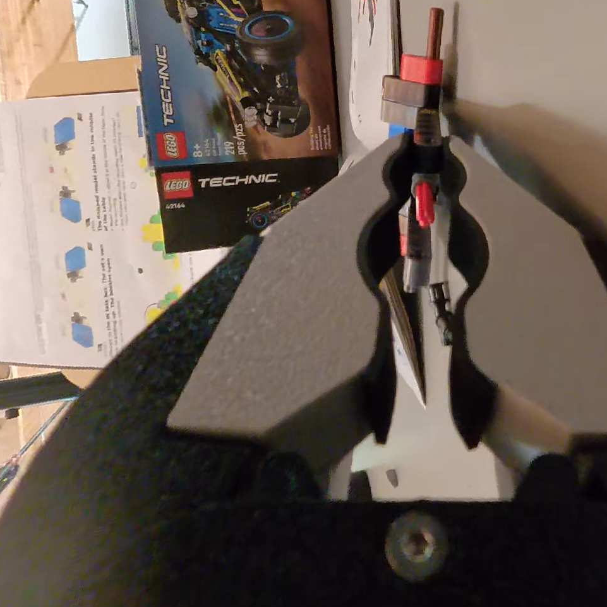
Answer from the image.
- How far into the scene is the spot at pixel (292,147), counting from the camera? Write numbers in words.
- Sixteen inches
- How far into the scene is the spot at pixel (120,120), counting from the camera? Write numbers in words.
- Twenty-one inches
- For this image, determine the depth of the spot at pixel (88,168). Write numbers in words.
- Twenty-two inches
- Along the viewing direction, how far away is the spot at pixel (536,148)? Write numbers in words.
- Four inches
